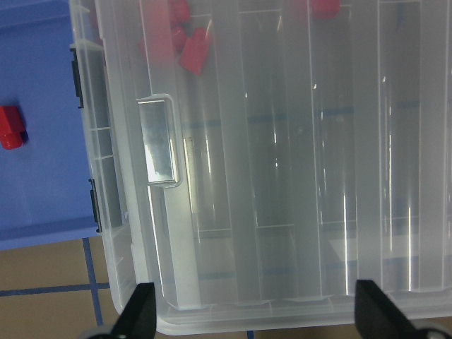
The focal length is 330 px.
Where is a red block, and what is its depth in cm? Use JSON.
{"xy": [11, 126], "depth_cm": 44.8}
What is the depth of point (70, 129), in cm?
47.0
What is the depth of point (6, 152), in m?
0.477
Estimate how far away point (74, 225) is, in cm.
48.0
